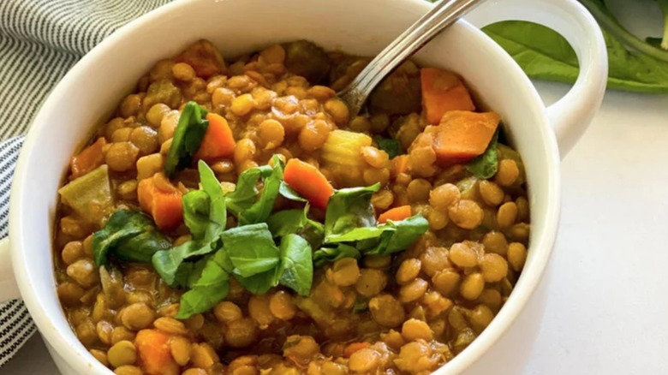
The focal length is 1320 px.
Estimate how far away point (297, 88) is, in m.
0.31
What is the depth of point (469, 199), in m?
0.29
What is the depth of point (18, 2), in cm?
35.3
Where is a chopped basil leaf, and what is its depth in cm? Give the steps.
Position in the image: (128, 239)
Edges: (92, 243), (165, 236)
Span in pixels = √((165 - 92)² + (243 - 236)²) = 73 px
Actual span ≈ 1.6 cm
Depth = focal length × actual span / span in pixels = 1320 × 1.6 / 73 = 28.9 cm
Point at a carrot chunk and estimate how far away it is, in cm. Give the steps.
Position in the image: (462, 135)
Edges: (433, 148), (500, 118)
Span in pixels = √((500 - 433)² + (148 - 118)²) = 73 px
Actual span ≈ 1.6 cm
Depth = focal length × actual span / span in pixels = 1320 × 1.6 / 73 = 28.9 cm
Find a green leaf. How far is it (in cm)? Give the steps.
Position in the image: (384, 235)
Edges: (325, 243), (428, 228)
Span in pixels = √((428 - 325)² + (243 - 228)²) = 104 px
Actual span ≈ 2.2 cm
Depth = focal length × actual span / span in pixels = 1320 × 2.2 / 104 = 27.9 cm
